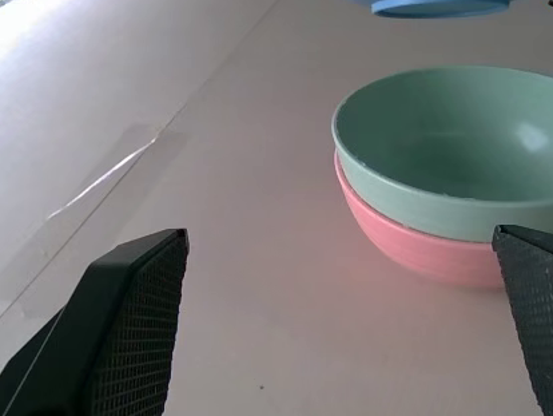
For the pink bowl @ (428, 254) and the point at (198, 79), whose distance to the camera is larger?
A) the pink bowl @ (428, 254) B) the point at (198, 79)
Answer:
B) the point at (198, 79)
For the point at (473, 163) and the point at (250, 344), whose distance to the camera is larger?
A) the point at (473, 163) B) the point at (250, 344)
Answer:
A) the point at (473, 163)
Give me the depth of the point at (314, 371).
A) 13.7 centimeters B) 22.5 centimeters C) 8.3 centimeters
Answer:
B) 22.5 centimeters
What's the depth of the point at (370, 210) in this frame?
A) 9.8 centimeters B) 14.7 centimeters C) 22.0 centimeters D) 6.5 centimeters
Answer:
C) 22.0 centimeters
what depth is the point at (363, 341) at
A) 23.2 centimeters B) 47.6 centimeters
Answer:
A) 23.2 centimeters
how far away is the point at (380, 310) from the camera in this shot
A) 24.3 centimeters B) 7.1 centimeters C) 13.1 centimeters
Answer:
A) 24.3 centimeters
